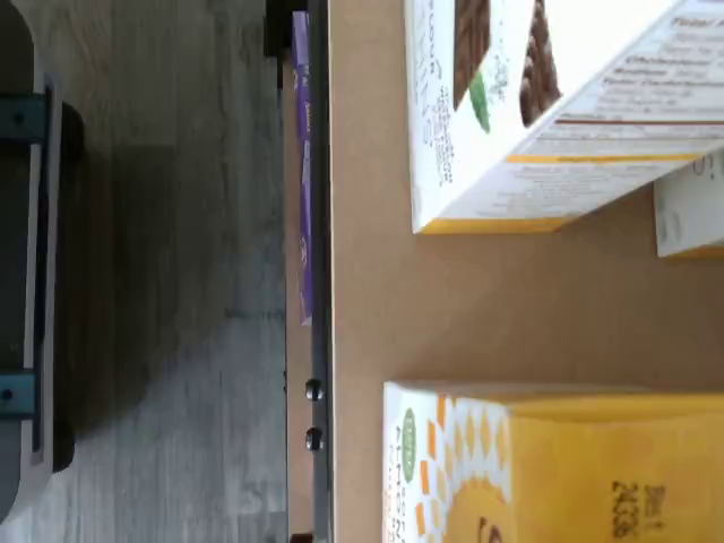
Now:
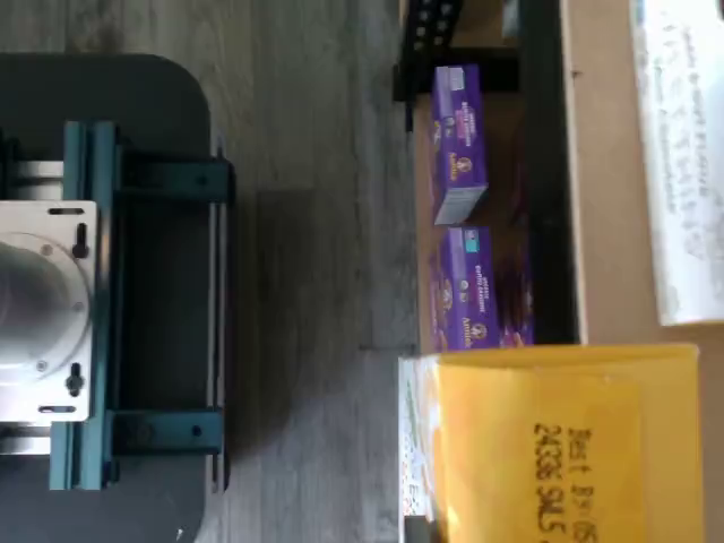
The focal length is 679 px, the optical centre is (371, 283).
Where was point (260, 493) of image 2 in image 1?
[114, 469]
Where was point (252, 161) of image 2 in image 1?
[109, 114]
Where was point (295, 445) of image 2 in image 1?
[153, 417]
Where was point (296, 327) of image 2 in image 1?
[156, 293]
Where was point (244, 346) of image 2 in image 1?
[98, 313]
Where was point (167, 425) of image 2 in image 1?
out of view
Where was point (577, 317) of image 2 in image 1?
[329, 226]
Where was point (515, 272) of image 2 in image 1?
hidden
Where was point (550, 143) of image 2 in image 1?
[318, 39]
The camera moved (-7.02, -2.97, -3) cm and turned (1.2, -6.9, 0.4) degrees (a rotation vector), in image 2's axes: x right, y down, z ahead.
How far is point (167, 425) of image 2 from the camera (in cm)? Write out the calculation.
Same point in image 1: out of view, so can't triangulate
Depth by eye ≈ 62.3 cm
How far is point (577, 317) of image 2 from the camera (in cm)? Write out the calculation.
Same point in image 1: (329, 226)
Lens distortion: small
With the camera's turn undone = (329, 226) rotated by (-1.2, 6.9, -0.4) degrees = (411, 240)
Parallax in x = 411 - 577 = -166 px
Pixels from centre = 411 - 371 = 40 px
Depth = (focal length * move right - pixels from centre * move ahead) / parallax = (679 * (-7.02) - 40 * (-3)) / (-166) = (-4766.58 - (-120)) / (-166) = -4646.58 / (-166) = 28.0 cm
